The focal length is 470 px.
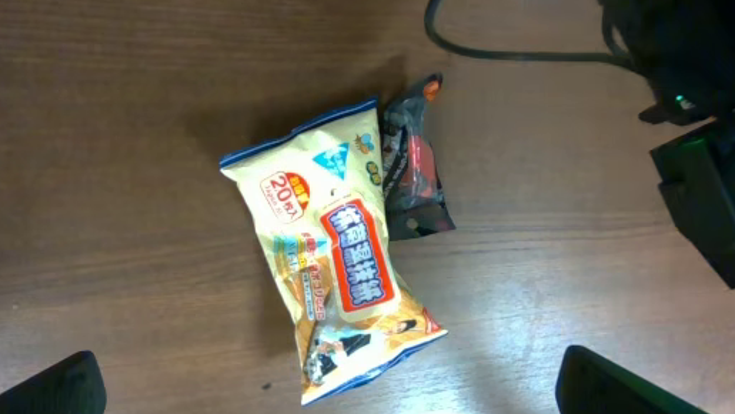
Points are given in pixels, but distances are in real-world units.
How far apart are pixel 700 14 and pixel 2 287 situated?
17.95 inches

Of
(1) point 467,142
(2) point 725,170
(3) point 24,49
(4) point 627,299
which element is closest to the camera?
(2) point 725,170

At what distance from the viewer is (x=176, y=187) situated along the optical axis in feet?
1.159

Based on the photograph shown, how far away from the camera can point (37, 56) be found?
31.2cm

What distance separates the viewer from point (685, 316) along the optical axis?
1.795ft

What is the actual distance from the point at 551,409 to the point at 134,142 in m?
0.484

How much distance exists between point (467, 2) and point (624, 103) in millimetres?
198

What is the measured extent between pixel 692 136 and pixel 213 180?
0.307 meters

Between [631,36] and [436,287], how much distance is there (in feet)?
0.863

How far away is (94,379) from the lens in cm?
9.0

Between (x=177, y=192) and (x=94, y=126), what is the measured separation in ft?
0.249

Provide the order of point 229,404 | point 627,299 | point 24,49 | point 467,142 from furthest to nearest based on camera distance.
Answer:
point 627,299 → point 467,142 → point 229,404 → point 24,49

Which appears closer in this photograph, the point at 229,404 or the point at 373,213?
the point at 373,213

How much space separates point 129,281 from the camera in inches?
13.76

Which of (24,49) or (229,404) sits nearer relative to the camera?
(24,49)

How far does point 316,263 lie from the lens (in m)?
0.367

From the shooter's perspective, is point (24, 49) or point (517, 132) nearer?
point (24, 49)

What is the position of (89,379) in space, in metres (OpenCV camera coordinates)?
(-0.055, 0.034, 0.086)

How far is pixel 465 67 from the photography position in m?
0.421

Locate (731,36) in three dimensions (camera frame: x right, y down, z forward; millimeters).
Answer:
(159, -75, 214)

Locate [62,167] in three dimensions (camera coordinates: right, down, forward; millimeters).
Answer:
(-226, -29, 325)

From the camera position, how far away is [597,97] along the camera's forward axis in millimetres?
471

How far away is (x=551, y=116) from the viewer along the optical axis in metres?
0.457
